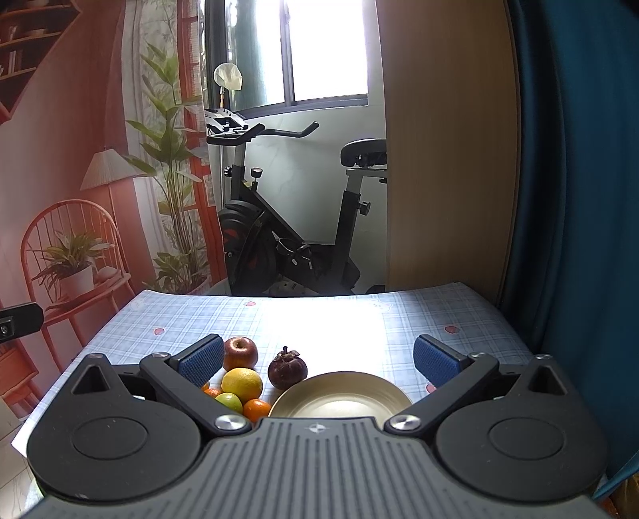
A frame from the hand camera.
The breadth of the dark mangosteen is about 57mm.
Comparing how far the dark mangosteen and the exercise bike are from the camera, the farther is the exercise bike.
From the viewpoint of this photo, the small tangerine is 367mm away.
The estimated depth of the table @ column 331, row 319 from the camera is 604mm.
